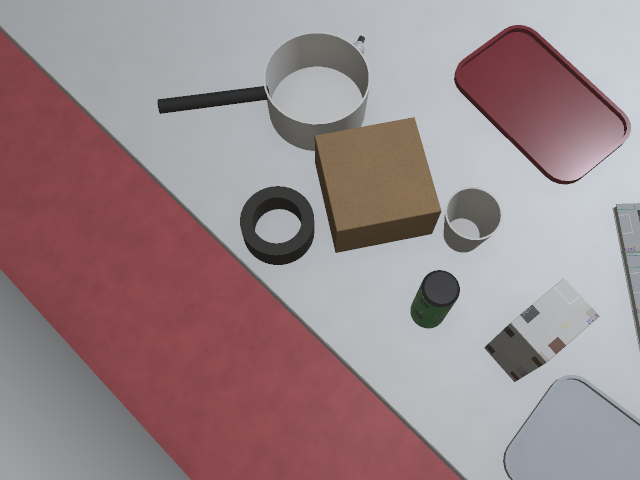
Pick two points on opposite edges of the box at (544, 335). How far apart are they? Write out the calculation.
Actual size: about 6.5 cm
Opposite edges: (524, 312), (558, 351)
Size in pixels = sqrt((558 - 524)^2 + (351 - 312)^2) = 52 px
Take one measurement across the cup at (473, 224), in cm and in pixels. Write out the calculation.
Actual size: about 9.3 cm
Opposite edges: (473, 187), (473, 249)
Size in pixels = 249 - 187 = 62 px
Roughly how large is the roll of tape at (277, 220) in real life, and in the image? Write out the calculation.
Actual size: about 12.2 cm
Opposite edges: (277, 186), (277, 264)
Size in pixels = 264 - 186 = 78 px
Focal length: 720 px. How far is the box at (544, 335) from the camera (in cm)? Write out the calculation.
Depth = focal length * actual size / size in pixels = 720 * 6.5 / 52 = 90.0 cm
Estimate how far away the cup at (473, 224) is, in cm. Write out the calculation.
Depth = focal length * actual size / size in pixels = 720 * 9.3 / 62 = 108.0 cm
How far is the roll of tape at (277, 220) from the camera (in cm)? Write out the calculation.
Depth = focal length * actual size / size in pixels = 720 * 12.2 / 78 = 112.6 cm
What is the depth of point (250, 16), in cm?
128.9
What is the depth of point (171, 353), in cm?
171.8
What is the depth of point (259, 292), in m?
1.770
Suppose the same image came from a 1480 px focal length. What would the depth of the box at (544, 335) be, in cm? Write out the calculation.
Depth = focal length * actual size / size in pixels = 1480 * 6.5 / 52 = 185.0 cm
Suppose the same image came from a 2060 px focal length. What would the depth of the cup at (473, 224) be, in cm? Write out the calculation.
Depth = focal length * actual size / size in pixels = 2060 * 9.3 / 62 = 309.0 cm
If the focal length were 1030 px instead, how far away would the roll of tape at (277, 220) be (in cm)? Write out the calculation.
Depth = focal length * actual size / size in pixels = 1030 * 12.2 / 78 = 161.1 cm
